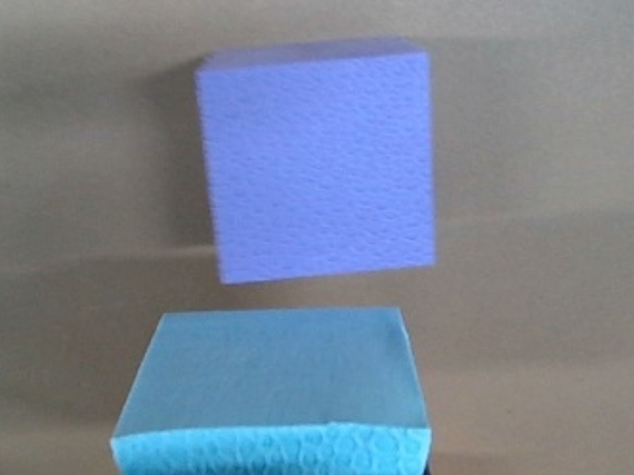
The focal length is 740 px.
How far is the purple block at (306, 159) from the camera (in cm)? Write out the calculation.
Actual size: about 5.9 cm
Edge pixels: (206, 168), (430, 148)
Size in the image = sqrt((430 - 206)^2 + (168 - 148)^2) = 225 px
Depth = focal length * actual size / size in the image = 740 * 5.9 / 225 = 19.4 cm
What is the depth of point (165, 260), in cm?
26.5
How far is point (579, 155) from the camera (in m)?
0.260
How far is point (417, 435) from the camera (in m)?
0.133
